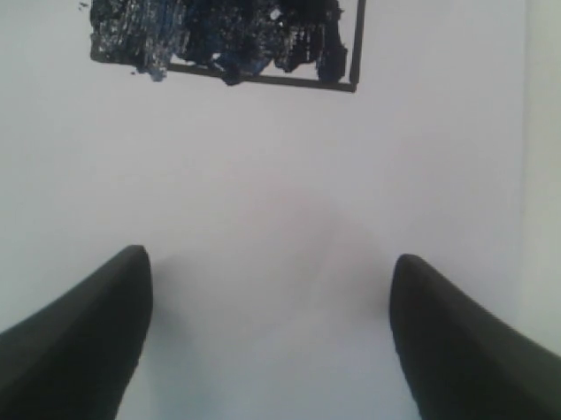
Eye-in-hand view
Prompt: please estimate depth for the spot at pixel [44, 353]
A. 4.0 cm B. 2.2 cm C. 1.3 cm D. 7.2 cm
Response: D. 7.2 cm

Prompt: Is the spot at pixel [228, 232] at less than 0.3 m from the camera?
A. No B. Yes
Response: B. Yes

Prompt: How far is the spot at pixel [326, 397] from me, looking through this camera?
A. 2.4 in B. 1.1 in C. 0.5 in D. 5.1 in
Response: D. 5.1 in

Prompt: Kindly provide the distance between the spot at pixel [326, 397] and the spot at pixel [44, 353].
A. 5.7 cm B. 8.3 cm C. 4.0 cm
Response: B. 8.3 cm

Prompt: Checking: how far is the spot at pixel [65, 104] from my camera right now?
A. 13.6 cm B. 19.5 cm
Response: A. 13.6 cm

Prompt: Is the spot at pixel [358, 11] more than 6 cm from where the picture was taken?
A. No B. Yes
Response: B. Yes

